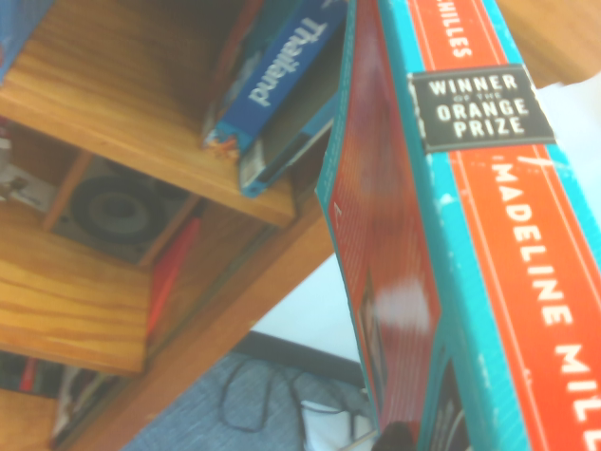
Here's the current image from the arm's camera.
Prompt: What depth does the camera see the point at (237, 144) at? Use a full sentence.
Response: Relative to the camera, the point at (237, 144) sits at a depth of 476 mm.

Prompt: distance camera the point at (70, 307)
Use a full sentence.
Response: The estimated depth of the point at (70, 307) from the camera is 666 mm.

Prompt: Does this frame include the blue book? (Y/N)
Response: Y

